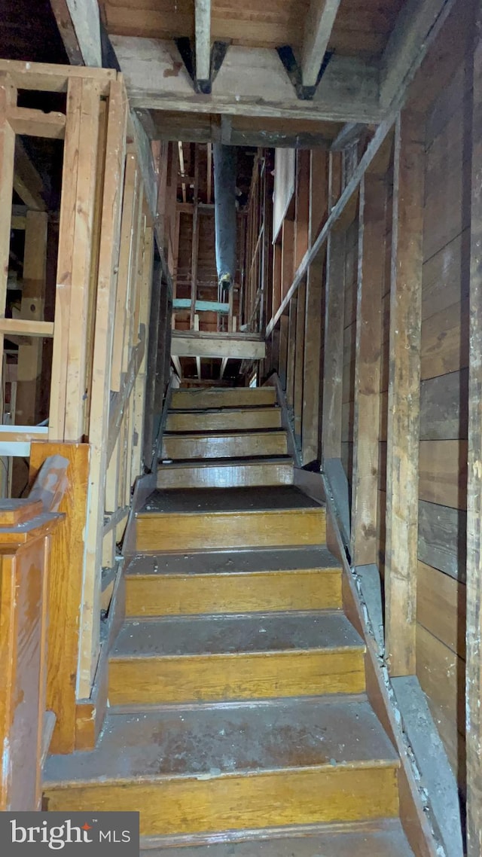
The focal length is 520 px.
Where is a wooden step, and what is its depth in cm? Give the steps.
Position in the image: (234, 767)
Endpoints: (47, 777), (396, 759)
Apparent size = sqrt((396 - 47)**2 + (777 - 759)**2) = 349 px
True size ~ 97.8 cm
Depth = focal length * true size / apparent size = 520 * 97.8 / 349 = 145.7 cm
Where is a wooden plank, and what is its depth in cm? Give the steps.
Position in the image: (104, 380)
Endpoints: (86, 697), (121, 80)
Apparent size = sqrt((121 - 86)**2 + (697 - 80)**2) = 618 px
True size ~ 186.9 cm
Depth = focal length * true size / apparent size = 520 * 186.9 / 618 = 157.3 cm
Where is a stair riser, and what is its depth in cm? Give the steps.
Position in the image: (240, 800)
Endpoints: (47, 805), (397, 794)
Apparent size = sqrt((397 - 47)**2 + (805 - 794)**2) = 350 px
True size ~ 96.1 cm
Depth = focal length * true size / apparent size = 520 * 96.1 / 350 = 142.8 cm
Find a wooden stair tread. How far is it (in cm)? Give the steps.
Position in the image: (230, 743)
Endpoints: (47, 761), (382, 730)
Apparent size = sqrt((382 - 47)**2 + (761 - 730)**2) = 336 px
True size ~ 97.5 cm
Depth = focal length * true size / apparent size = 520 * 97.5 / 336 = 150.9 cm
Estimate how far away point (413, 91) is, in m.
1.529
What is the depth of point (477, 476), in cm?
117.3
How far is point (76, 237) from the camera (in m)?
1.544
